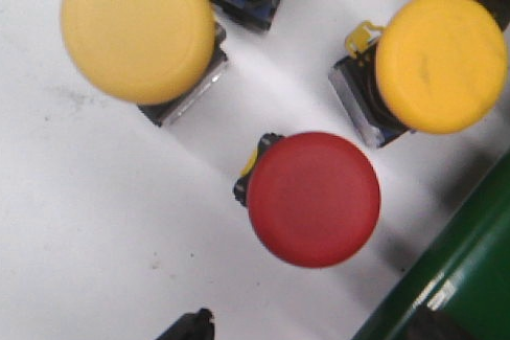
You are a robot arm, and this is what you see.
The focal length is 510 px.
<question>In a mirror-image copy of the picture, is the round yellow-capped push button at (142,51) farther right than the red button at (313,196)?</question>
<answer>yes</answer>
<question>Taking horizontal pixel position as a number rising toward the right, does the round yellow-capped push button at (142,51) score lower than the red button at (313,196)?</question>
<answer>yes</answer>
